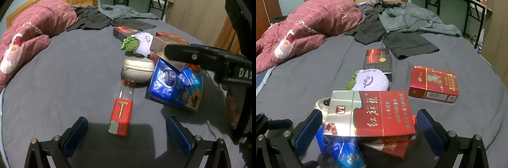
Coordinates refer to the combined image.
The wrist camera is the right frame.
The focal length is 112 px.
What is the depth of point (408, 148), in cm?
11.5
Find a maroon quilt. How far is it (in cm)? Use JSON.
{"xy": [313, 24], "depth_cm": 33.8}
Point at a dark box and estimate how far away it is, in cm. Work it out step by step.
Position in the image: (378, 60)
Edges: (363, 64), (391, 64)
Apparent span = 391 − 363 = 28 px
Physical span ≈ 5.4 cm
Depth = focal length × physical span / apparent span = 112 × 5.4 / 28 = 21.6 cm
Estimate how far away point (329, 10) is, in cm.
36.1
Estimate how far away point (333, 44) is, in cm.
36.7
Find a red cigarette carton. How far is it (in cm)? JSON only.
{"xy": [434, 86], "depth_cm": 15.2}
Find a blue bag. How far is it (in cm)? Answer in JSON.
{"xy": [342, 154], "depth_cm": 9.5}
